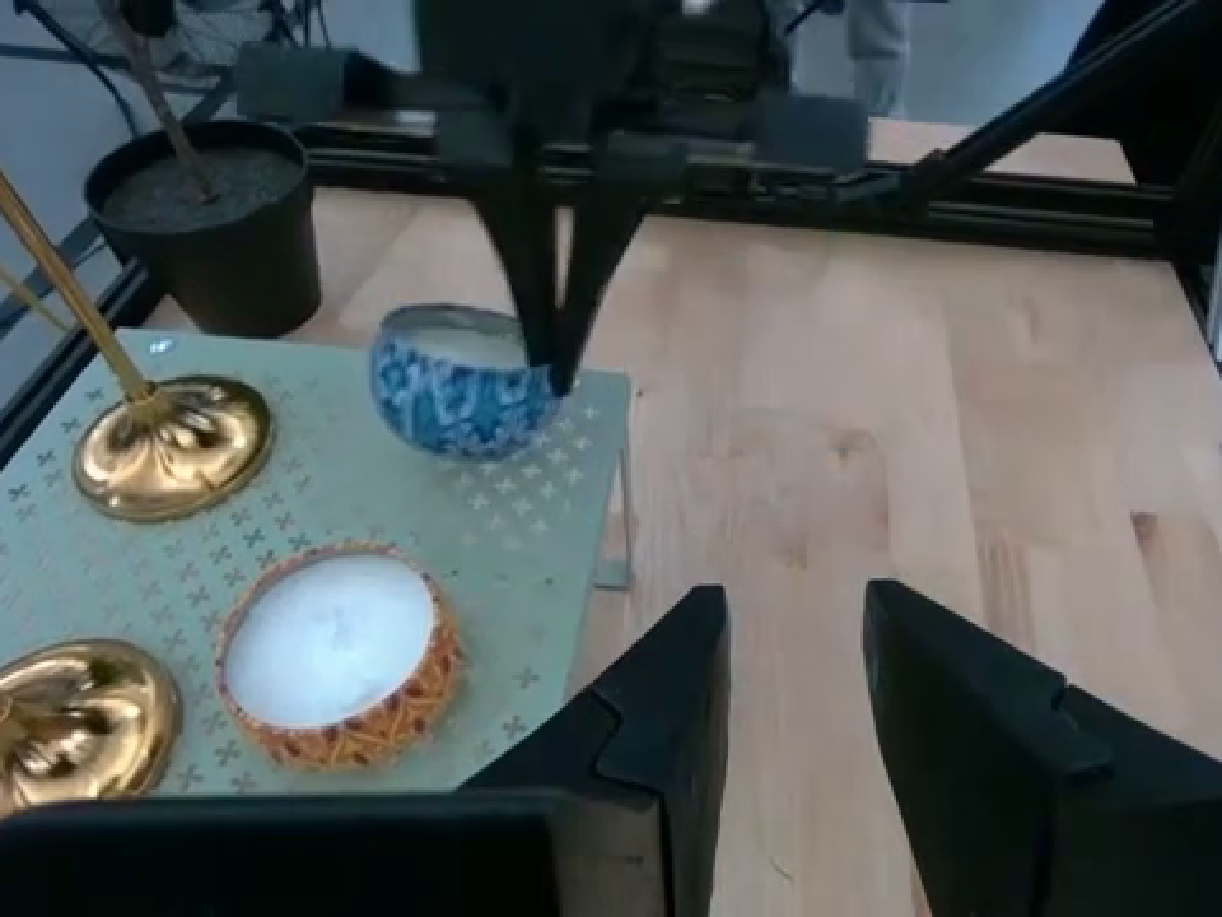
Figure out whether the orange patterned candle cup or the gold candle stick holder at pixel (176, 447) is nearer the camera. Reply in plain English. It looks like the orange patterned candle cup is nearer.
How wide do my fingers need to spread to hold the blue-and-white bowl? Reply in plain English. That'd be about 5.4 cm.
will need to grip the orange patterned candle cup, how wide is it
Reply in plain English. I'd say 6.5 cm.
